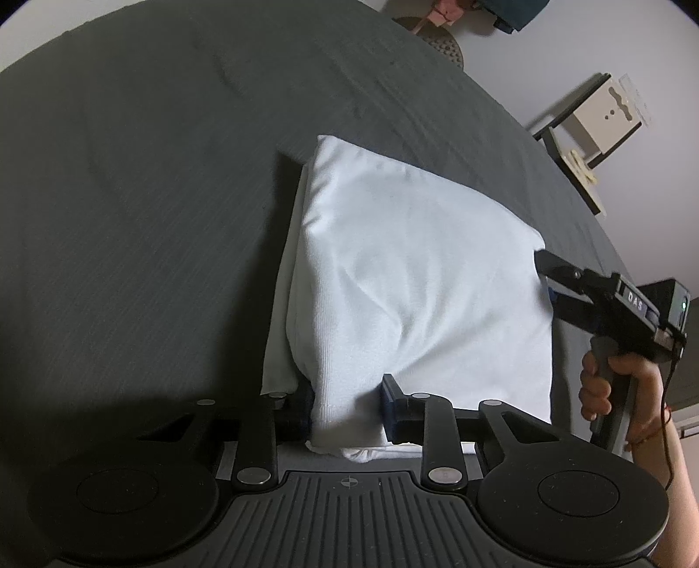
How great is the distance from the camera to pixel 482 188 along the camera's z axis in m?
0.33

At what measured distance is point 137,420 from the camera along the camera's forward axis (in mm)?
111

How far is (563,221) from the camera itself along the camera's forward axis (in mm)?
477

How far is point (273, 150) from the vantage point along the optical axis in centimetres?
19.4

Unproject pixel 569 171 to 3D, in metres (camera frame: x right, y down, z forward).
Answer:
(0.988, -0.616, 1.129)

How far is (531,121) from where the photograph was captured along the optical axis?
1396mm

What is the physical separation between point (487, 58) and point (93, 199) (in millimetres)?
1845

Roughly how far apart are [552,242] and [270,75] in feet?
1.37

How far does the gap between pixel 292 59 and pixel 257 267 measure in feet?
0.77

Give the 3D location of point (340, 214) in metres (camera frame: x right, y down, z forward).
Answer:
(-0.004, -0.049, 0.164)

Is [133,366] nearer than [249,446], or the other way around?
[249,446]

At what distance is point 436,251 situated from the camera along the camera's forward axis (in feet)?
0.61

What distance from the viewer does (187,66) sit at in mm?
181

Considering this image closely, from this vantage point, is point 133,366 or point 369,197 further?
point 369,197

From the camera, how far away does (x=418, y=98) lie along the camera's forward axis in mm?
342

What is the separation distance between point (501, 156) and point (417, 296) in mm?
383

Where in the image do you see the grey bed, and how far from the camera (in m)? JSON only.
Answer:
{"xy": [153, 197], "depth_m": 0.144}

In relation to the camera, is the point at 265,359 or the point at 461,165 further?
the point at 461,165
